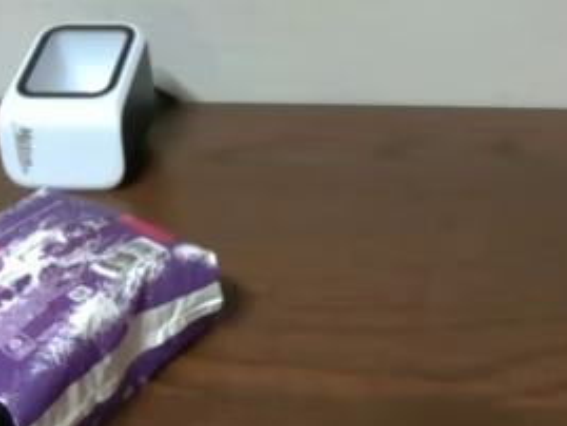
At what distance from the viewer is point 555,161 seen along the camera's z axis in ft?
1.622

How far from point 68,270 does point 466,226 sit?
24.1 centimetres

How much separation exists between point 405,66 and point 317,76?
0.077 m

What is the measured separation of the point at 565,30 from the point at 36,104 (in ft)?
1.339

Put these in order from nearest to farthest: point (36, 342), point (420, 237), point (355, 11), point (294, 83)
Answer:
point (36, 342) → point (420, 237) → point (355, 11) → point (294, 83)

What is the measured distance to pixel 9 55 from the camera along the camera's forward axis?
62.6 cm

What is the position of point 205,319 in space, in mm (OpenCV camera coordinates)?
(-37, 53, 345)

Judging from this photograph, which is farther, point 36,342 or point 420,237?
point 420,237

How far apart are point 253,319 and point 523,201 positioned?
205mm

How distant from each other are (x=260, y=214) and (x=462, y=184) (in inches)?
5.64

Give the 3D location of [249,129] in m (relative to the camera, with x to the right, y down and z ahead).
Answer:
(-0.025, -0.069, 0.569)

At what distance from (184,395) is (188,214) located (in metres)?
0.160

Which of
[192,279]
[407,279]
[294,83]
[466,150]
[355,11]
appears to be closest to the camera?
[192,279]

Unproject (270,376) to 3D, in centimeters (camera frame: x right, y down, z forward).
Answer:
(-0.5, 7.8, 33.2)

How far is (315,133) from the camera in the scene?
21.83 inches

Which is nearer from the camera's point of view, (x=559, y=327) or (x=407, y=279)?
(x=559, y=327)

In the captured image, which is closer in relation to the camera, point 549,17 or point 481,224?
point 481,224

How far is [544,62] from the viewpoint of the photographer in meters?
0.556

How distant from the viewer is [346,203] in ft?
1.516

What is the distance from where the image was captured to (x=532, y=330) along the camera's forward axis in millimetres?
345

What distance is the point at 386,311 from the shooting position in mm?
366

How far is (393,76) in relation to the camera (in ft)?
1.910

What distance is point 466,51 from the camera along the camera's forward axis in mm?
560
